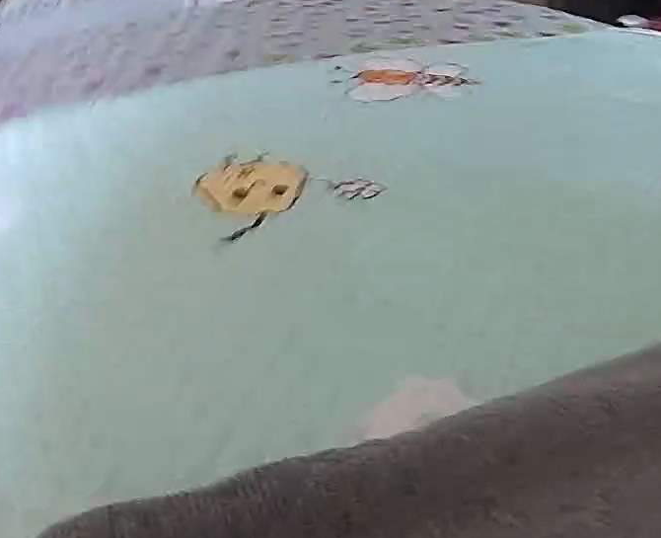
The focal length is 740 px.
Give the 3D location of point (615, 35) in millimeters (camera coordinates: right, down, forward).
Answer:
(386, -348, 972)

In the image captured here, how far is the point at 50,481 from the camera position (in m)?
0.233

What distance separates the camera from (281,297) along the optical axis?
334 millimetres

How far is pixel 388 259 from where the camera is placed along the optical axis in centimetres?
36.2

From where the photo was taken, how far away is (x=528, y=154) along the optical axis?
500mm

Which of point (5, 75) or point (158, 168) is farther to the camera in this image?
point (5, 75)

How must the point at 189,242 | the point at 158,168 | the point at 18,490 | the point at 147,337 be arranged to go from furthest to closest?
the point at 158,168 > the point at 189,242 > the point at 147,337 > the point at 18,490

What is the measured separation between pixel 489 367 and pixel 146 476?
0.435 ft

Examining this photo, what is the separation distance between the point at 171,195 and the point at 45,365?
0.600 ft

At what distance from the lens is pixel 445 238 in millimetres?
379

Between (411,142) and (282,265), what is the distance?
20.6 centimetres

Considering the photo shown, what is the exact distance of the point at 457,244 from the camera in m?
0.372

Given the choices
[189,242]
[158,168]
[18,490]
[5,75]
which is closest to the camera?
[18,490]

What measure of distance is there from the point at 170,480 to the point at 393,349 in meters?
0.104

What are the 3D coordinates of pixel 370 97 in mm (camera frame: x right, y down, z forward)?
(31, -153, 652)

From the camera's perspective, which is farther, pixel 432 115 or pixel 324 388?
pixel 432 115

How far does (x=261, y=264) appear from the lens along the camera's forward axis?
0.364 metres

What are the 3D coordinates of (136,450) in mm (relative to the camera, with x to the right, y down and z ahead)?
(-68, 60, 245)

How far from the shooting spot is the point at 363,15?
1181 millimetres

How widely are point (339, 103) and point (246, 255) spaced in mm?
297

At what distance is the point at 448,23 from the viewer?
1092 millimetres

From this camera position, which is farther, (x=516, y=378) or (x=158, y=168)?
(x=158, y=168)

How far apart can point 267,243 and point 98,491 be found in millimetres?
184
